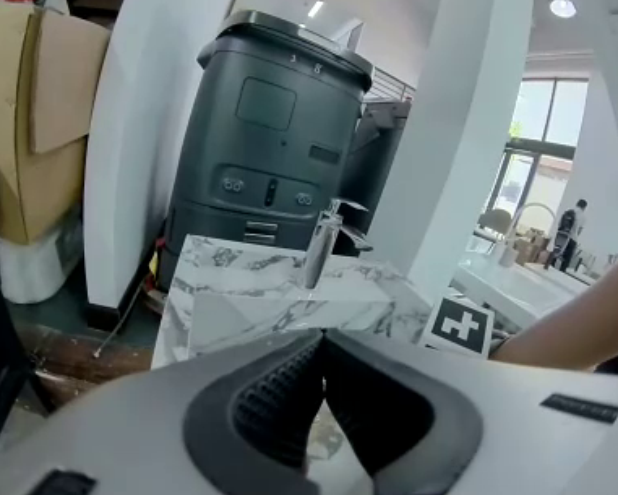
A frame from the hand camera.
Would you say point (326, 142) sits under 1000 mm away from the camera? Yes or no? Yes
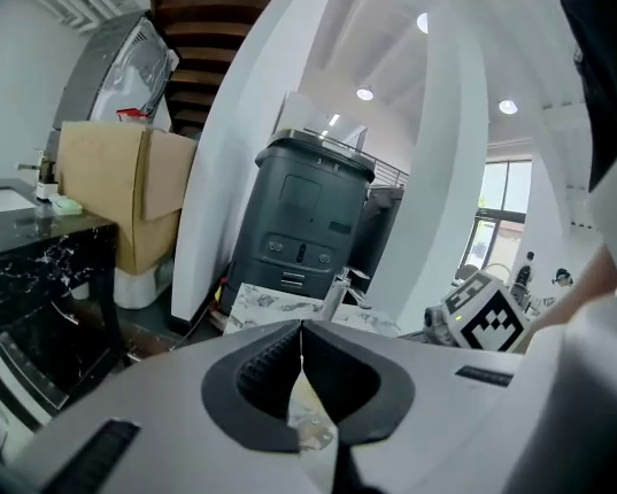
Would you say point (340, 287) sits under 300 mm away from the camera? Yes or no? No
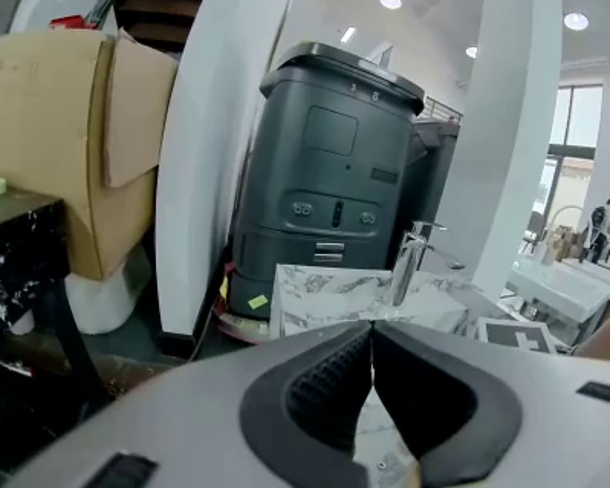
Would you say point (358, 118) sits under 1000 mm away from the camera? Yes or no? Yes
